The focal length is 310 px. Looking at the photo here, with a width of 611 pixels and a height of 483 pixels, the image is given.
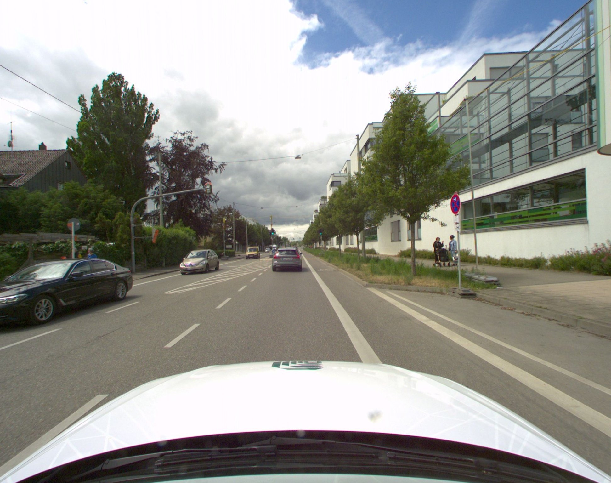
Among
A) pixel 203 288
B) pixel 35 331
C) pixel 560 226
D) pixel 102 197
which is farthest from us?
pixel 102 197

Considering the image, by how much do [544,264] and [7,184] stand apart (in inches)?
1395

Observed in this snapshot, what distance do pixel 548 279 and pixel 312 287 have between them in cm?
757

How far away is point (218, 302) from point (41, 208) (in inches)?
860

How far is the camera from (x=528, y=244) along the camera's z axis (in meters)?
15.5

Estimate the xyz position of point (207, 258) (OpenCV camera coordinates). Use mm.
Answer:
(-6865, 1185, 20890)

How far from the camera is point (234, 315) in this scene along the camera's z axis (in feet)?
22.5

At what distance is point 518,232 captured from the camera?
52.9 ft

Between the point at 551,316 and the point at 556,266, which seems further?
the point at 556,266

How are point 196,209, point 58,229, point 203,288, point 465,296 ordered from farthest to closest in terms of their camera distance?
1. point 196,209
2. point 58,229
3. point 203,288
4. point 465,296

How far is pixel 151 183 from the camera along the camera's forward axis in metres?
42.0

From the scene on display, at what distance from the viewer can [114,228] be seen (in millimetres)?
23218

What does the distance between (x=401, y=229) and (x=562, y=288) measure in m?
25.5

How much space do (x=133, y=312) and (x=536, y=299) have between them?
31.6 ft

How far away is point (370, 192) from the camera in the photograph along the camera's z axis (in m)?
11.4

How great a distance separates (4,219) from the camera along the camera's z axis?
20.7 metres

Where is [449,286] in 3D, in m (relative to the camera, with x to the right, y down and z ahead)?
(4.34, 1.36, 9.45)

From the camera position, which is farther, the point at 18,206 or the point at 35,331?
the point at 18,206

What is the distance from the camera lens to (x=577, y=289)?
26.7ft

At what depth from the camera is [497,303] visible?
7.75 meters

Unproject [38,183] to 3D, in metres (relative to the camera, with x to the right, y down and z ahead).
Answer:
(-22.93, -4.93, 25.24)

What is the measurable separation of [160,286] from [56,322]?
6619 mm
